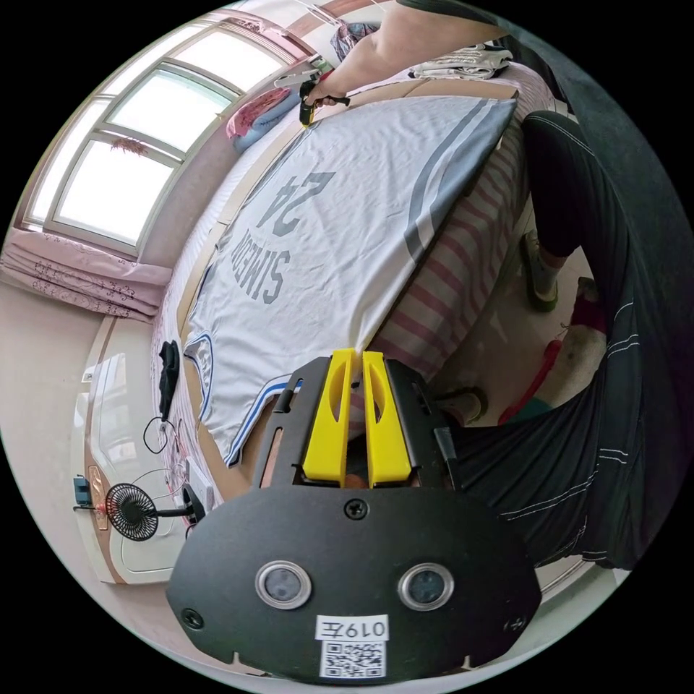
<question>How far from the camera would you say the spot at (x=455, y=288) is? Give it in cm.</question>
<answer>The camera is separated from the spot at (x=455, y=288) by 28.1cm.</answer>
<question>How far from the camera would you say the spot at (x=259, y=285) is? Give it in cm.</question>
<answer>The camera is separated from the spot at (x=259, y=285) by 41.4cm.</answer>
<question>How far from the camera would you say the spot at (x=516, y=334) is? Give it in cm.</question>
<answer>The camera is separated from the spot at (x=516, y=334) by 76.6cm.</answer>
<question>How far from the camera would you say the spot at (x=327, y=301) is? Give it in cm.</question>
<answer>The camera is separated from the spot at (x=327, y=301) by 29.5cm.</answer>
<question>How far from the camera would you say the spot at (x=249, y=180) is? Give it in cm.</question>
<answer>The camera is separated from the spot at (x=249, y=180) by 75.6cm.</answer>
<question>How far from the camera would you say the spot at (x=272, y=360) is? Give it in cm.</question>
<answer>The camera is separated from the spot at (x=272, y=360) by 34.0cm.</answer>
